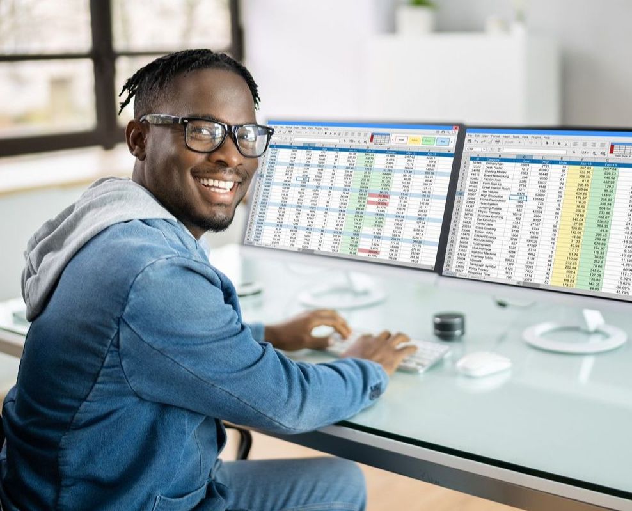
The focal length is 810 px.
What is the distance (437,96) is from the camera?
156 inches

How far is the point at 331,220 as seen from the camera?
1880mm

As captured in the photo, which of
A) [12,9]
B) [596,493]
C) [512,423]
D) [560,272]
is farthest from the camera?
[12,9]

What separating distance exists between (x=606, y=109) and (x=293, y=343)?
9.16ft

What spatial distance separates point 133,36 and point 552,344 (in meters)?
2.94

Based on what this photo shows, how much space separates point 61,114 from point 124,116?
47 centimetres

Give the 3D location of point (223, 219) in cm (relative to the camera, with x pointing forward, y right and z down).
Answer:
(144, -16, -6)

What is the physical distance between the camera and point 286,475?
1.57m

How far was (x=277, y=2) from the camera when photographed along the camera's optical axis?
14.6 feet

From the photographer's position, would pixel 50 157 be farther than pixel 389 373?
Yes

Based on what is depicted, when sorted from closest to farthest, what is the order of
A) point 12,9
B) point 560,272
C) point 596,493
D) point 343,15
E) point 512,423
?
point 596,493 → point 512,423 → point 560,272 → point 12,9 → point 343,15

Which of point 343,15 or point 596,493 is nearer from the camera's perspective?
point 596,493

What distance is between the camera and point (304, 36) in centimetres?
444

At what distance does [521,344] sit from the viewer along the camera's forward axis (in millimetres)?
1709

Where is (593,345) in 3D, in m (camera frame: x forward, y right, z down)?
(1.66, 0.57, 0.18)

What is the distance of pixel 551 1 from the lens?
3.95m

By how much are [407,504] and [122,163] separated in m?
2.02

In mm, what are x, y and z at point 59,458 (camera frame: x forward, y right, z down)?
(1186, -374, 296)

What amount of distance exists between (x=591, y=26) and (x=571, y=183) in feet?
8.56

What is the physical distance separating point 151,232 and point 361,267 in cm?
70

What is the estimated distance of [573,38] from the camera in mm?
3943

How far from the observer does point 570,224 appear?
159 cm

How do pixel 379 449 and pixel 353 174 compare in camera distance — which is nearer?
pixel 379 449
